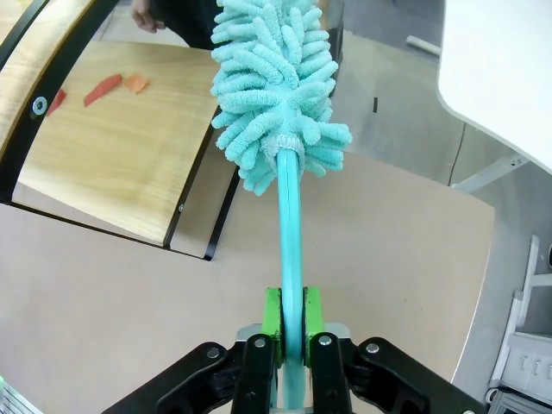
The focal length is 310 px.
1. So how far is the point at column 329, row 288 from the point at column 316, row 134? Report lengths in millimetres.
The point at column 329, row 288 and the point at column 316, row 134 are 298 millimetres apart.
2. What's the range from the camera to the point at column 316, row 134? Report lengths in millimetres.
In camera coordinates, the point at column 316, row 134 has a depth of 138 millimetres.
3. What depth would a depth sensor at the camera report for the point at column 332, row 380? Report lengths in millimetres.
The camera is separated from the point at column 332, row 380 by 82 millimetres.
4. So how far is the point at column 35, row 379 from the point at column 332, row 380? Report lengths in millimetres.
From the point at column 35, row 379 to the point at column 332, row 380 it is 587 millimetres.
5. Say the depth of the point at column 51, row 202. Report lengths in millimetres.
The point at column 51, row 202 is at a depth of 437 millimetres.
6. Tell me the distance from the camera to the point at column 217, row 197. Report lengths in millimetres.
The point at column 217, row 197 lies at roughly 426 millimetres from the camera.
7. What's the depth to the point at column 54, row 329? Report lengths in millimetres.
Relative to the camera, the point at column 54, row 329 sits at a depth of 396 millimetres.
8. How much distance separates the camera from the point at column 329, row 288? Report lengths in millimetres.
The estimated depth of the point at column 329, row 288 from the camera is 398 millimetres.
